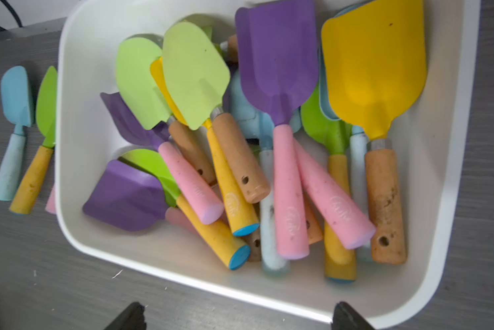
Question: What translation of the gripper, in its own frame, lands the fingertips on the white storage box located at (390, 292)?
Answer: Right 4.1 inches, down 1.8 inches, forward 1.8 inches

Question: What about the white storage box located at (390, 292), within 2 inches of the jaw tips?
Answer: Nope

